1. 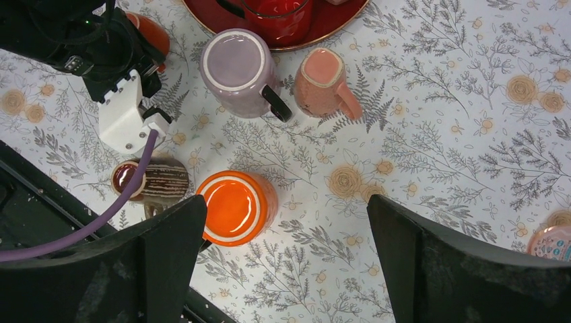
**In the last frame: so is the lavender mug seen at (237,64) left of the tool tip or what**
yep

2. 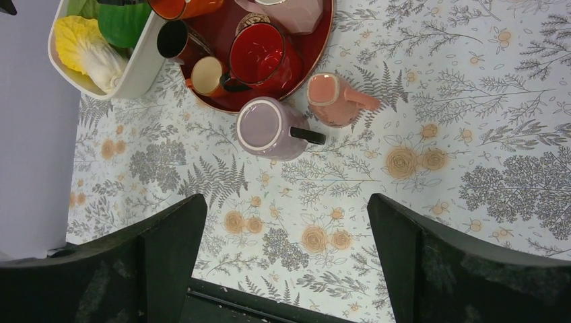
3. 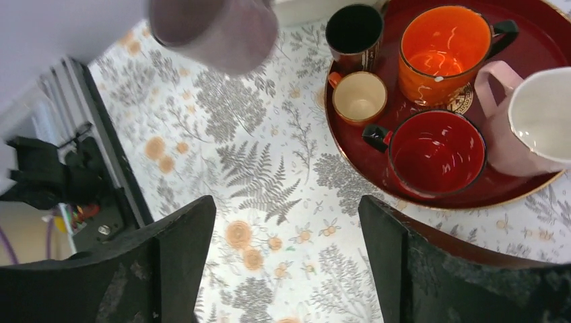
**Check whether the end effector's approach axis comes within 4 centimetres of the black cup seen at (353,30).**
nope

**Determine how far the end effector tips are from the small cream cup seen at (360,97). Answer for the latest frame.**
24.5 centimetres

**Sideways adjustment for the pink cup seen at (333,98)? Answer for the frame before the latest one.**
right 5.7 centimetres

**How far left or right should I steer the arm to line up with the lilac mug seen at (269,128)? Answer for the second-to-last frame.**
left 2.4 centimetres

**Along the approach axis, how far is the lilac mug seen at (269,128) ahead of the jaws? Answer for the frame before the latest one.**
20.8 centimetres

